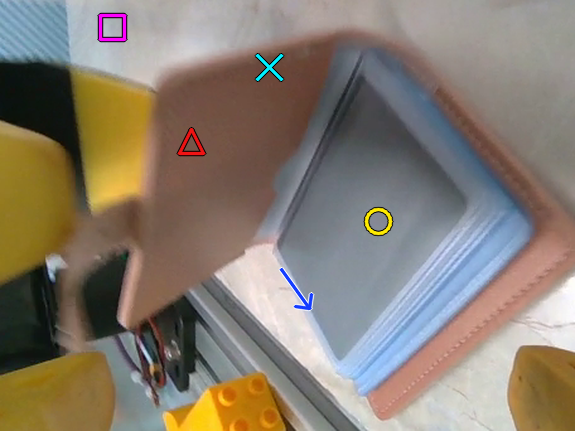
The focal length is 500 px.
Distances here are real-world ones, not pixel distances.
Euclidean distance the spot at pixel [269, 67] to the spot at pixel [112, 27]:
33 cm
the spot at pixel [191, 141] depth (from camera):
12 cm
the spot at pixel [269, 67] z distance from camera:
12 cm
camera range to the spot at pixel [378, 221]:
16 cm
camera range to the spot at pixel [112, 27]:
40 cm
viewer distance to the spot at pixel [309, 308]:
20 cm
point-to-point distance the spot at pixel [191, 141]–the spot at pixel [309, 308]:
10 cm
